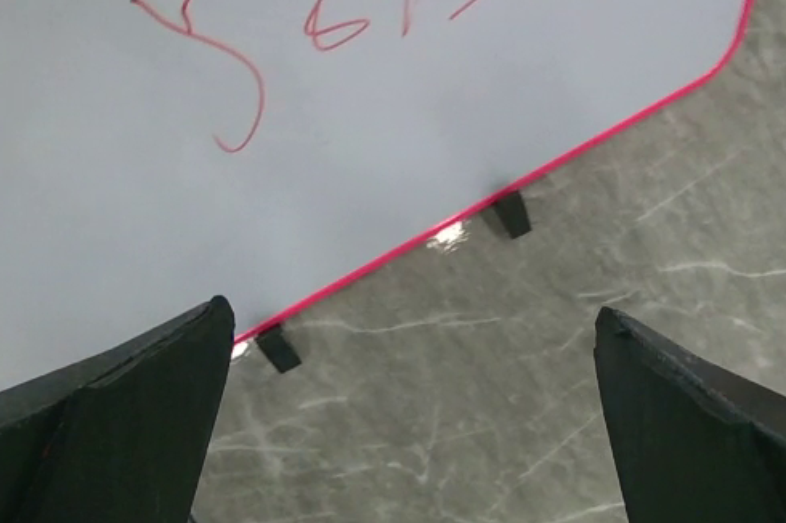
**How much reach is still needed along the approach axis to get level with the small black clip at x=273, y=344?**
0.087 meters.

**Determine if the end effector, advanced 0.3 meters along its pointing direction, would still be short of the large white whiteboard at x=526, y=0. Answer yes or no.**
No.

**In order to align with the large white whiteboard at x=526, y=0, should the arm translate left or right?**
Right.

**How far to the left or right of where the gripper is pointing is the small black clip at x=273, y=344?**
0.081 meters left.

